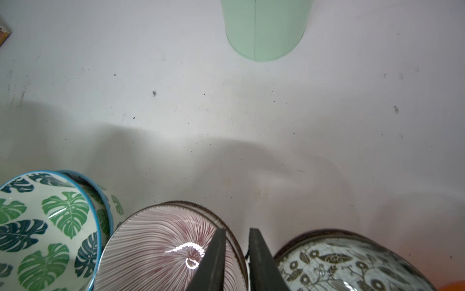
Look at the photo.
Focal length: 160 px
How far are the gripper fingertips from the floral bowl at x=339, y=264 in centimeters? 11.4 centimeters.
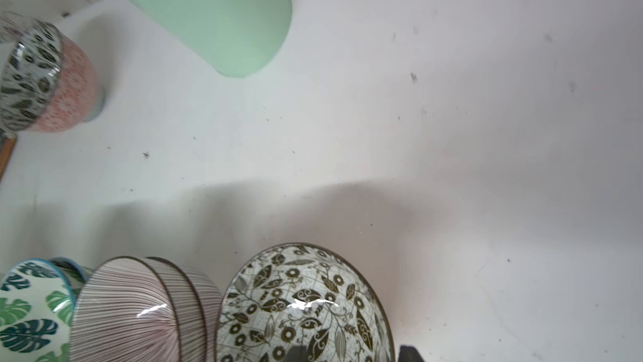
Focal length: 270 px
How far are the gripper fingertips from the single black-and-white floral bowl at x=302, y=322 in centimeters? 10.3 centimeters.
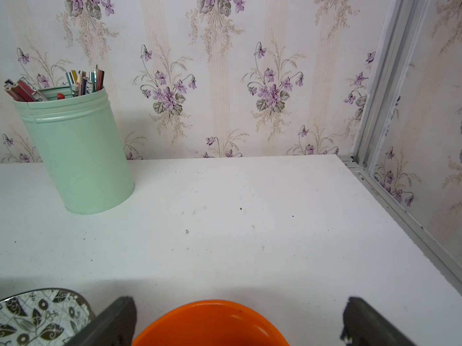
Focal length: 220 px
How far are the gripper fingertips from the orange bowl at x=211, y=341 in centimeters? 8.4 centimeters.
